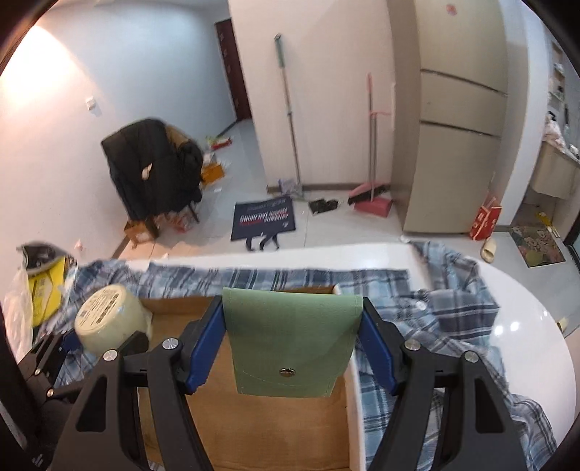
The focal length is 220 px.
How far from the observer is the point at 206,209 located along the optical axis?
177.5 centimetres

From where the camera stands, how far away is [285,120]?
1344 mm

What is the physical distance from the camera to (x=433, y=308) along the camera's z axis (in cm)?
19.4

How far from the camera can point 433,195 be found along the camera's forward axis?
3.383 ft

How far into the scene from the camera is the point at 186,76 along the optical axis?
7.285 feet

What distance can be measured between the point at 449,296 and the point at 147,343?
0.296 m

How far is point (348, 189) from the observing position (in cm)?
163.7

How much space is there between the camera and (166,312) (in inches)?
9.34

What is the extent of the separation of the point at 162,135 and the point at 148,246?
919 mm

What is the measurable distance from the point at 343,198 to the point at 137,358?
1631mm

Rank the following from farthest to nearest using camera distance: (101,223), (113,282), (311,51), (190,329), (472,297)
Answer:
(101,223) > (311,51) > (113,282) > (472,297) > (190,329)

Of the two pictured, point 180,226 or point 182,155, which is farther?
point 180,226

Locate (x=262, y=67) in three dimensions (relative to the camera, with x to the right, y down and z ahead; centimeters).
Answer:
(-17.1, -105.9, 110.1)

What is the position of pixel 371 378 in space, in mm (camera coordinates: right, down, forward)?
(79, 137, 171)

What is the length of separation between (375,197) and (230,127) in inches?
129.06

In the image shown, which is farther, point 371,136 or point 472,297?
point 371,136

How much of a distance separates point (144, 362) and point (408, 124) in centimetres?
129.8

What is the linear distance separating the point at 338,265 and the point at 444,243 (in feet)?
4.188

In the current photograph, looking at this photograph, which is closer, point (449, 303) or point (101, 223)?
point (449, 303)

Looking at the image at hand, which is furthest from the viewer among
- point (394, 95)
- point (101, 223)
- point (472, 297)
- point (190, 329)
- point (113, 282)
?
point (101, 223)

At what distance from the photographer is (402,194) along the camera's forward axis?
1234 millimetres

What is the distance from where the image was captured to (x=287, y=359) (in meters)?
0.109

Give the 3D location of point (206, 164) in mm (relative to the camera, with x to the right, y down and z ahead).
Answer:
(-818, -707, 2021)
